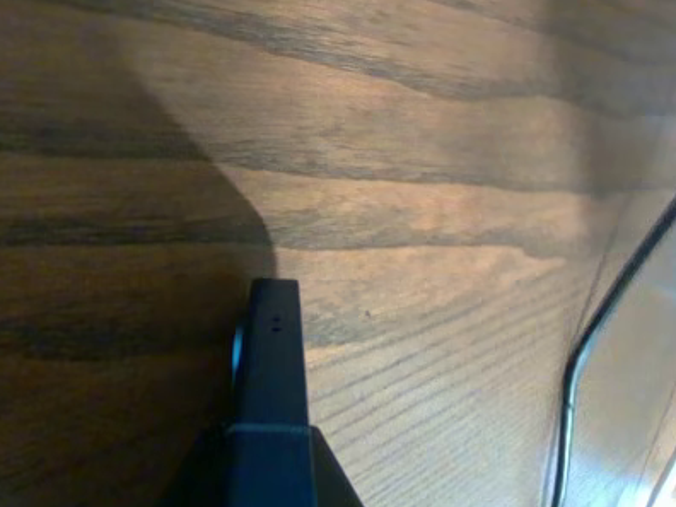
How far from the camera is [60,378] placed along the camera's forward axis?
0.071m

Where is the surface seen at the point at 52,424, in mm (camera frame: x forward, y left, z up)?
(72, 40, -24)

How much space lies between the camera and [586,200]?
0.193 meters

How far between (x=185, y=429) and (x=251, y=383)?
0.025 metres

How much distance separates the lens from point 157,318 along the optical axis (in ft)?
0.264

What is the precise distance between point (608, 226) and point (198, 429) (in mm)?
177

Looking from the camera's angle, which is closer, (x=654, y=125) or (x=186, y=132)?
(x=186, y=132)

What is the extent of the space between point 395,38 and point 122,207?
0.195ft

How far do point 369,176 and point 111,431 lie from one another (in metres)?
0.064

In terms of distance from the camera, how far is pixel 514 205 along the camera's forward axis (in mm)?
156

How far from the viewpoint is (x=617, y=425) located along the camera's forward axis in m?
0.313

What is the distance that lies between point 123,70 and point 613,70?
15.9 cm

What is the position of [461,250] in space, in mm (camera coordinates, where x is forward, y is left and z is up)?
(142, -30, 1)

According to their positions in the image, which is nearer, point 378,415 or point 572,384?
point 378,415

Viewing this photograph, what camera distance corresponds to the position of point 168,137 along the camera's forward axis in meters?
0.074

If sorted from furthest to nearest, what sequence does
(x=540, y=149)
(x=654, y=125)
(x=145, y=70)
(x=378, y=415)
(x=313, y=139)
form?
(x=654, y=125), (x=540, y=149), (x=378, y=415), (x=313, y=139), (x=145, y=70)

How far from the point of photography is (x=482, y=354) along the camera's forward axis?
167 millimetres

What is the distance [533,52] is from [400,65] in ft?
0.167

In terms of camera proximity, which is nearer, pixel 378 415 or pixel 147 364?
pixel 147 364

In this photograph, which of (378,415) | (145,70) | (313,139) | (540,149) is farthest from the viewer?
(540,149)

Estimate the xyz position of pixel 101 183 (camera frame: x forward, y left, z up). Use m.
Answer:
(0.069, 0.031, 0.009)

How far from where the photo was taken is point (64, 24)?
60 millimetres

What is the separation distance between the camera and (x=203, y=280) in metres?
0.085
